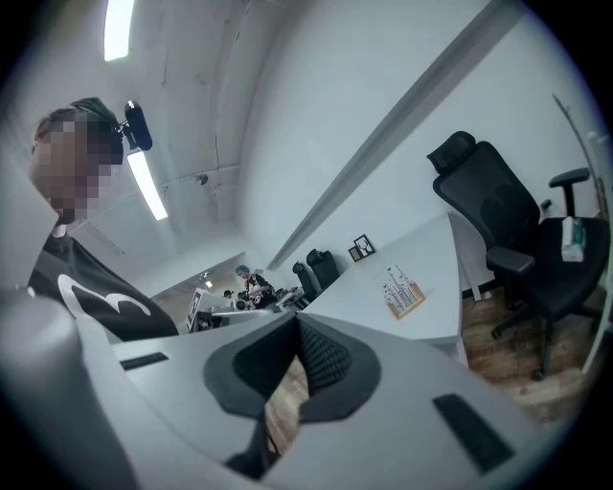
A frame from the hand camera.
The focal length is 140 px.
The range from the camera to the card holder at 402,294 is 0.35 meters.
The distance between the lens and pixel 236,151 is 1.94 meters.
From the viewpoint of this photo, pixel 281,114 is 1.20 meters away.
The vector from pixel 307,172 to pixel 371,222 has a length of 0.76 meters.
